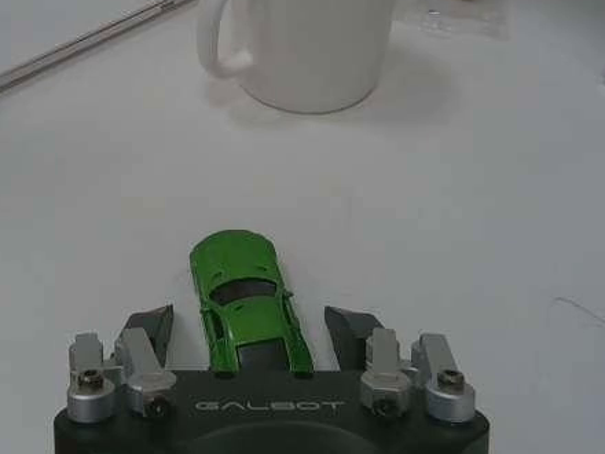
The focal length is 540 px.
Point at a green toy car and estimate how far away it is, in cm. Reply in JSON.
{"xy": [250, 323], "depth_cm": 20.1}
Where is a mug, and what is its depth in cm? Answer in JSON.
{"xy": [311, 17], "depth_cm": 26.8}
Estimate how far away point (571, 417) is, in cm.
20.3
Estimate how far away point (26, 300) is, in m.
0.233
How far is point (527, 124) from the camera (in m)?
0.308
